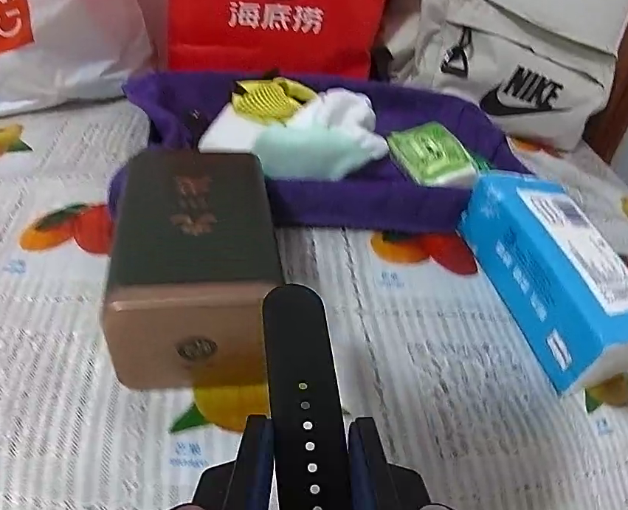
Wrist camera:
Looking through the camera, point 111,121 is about three hundred ninety-two millimetres away.
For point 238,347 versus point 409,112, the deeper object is point 409,112.
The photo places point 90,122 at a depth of three hundred eighty-five millimetres.
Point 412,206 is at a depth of three hundred seventeen millimetres.
